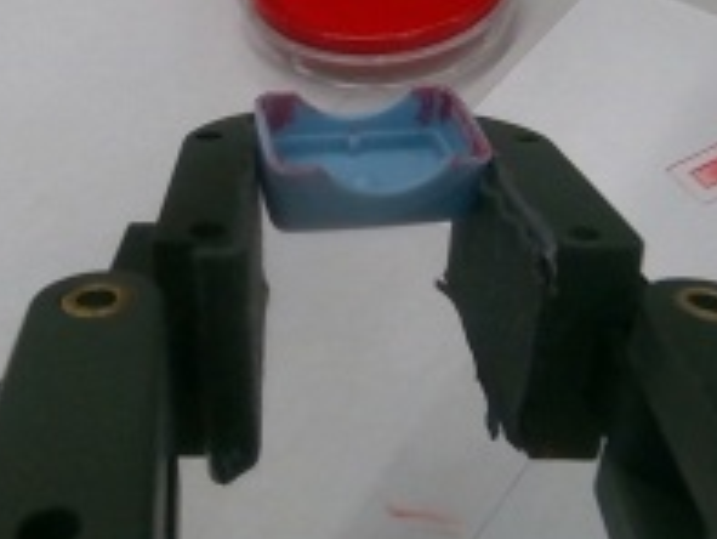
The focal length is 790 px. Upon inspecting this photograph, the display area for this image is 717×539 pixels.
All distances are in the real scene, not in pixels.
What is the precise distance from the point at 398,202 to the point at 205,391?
27 mm

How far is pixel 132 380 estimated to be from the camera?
6.2cm

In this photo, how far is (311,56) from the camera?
8.24 inches

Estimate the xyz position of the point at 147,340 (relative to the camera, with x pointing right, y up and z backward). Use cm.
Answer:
(-1.8, -0.6, -6.7)

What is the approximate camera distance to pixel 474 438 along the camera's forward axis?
0.158 metres

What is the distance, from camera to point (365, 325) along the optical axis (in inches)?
6.81

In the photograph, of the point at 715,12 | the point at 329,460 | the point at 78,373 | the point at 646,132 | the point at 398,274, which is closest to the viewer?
the point at 78,373

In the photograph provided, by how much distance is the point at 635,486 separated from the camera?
3.02 inches

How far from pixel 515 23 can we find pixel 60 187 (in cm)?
13.4

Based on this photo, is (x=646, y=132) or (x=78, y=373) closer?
(x=78, y=373)

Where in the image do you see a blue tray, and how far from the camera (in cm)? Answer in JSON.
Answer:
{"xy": [373, 158], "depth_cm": 8.3}

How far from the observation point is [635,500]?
0.076 m

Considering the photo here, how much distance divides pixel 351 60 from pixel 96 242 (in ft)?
0.264

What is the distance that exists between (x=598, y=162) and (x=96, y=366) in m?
0.159

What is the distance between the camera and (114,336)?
0.067 meters

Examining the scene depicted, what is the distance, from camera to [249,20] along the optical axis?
0.220 meters

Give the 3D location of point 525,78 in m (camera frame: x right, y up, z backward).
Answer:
(0.045, 0.051, -0.215)

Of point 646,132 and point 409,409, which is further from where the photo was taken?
point 646,132
